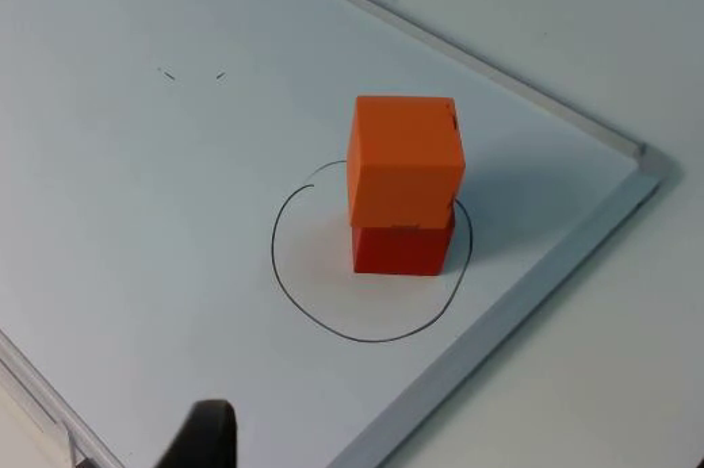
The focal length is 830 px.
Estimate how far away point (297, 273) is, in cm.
48.0
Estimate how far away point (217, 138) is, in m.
0.552
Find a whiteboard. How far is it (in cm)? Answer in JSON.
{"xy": [91, 91], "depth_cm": 58.2}
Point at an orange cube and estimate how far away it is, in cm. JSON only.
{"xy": [404, 158], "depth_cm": 40.2}
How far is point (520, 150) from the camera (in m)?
0.548
